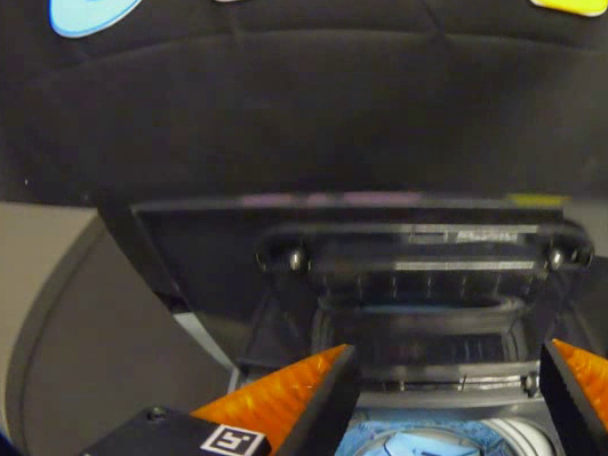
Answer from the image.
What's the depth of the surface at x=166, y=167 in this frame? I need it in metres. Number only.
0.747

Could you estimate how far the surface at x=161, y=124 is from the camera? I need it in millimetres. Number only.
678

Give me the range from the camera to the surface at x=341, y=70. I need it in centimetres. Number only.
54.6

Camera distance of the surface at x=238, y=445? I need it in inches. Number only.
3.1

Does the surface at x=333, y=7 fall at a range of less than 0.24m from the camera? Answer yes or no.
No

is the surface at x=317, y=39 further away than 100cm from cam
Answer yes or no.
No

